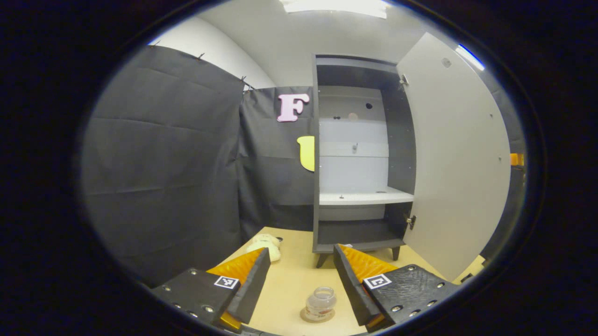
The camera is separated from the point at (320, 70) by 158 millimeters.
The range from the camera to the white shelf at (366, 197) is 139 millimeters.
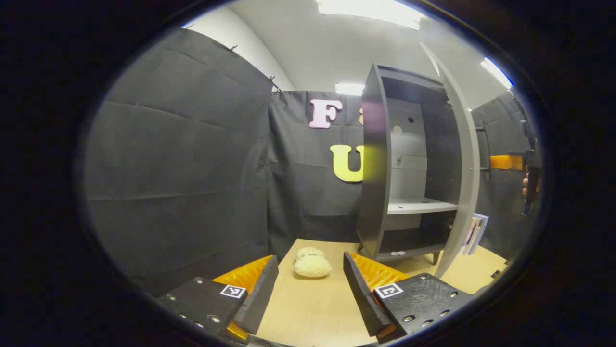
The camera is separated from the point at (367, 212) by 179 millimeters.
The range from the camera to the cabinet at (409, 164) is 199 millimeters.
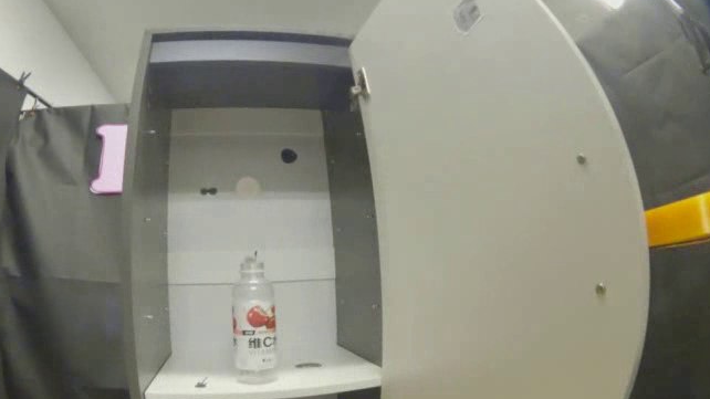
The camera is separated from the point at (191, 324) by 680 millimeters.
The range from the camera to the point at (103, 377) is 820 millimeters.
